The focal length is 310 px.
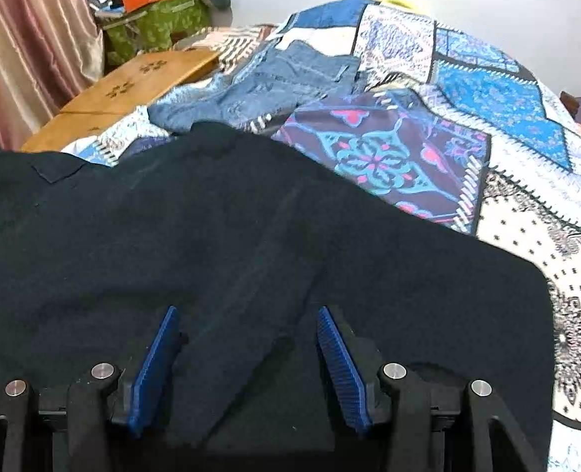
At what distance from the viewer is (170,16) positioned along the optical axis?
114.3cm

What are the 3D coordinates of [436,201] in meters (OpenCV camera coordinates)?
(0.122, -0.029, 0.236)

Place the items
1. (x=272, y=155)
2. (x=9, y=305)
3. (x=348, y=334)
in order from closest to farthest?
(x=348, y=334)
(x=9, y=305)
(x=272, y=155)

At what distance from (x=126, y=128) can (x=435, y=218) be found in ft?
1.307

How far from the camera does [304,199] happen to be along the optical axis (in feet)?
0.560

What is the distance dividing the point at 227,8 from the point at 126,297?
1769mm

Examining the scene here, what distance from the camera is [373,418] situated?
6.5cm

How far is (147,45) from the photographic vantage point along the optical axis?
1213mm

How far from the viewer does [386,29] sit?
528 millimetres

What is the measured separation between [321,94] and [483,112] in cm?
24.0

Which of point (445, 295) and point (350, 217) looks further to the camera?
point (350, 217)

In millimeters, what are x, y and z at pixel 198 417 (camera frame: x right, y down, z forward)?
(-32, 67, 96)

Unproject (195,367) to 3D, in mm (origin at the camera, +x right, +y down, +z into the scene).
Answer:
(-36, 52, 109)

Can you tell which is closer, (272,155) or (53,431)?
(53,431)

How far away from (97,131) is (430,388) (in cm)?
65.4

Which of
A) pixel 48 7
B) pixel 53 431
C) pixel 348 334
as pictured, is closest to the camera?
pixel 53 431

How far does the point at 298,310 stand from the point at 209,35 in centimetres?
110.4

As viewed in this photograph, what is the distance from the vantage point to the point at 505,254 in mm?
158

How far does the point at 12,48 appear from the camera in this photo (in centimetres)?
78.8

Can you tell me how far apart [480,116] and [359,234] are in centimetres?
31.9

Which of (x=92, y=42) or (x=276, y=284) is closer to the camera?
(x=276, y=284)

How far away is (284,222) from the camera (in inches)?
6.36

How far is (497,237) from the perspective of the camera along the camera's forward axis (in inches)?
8.67
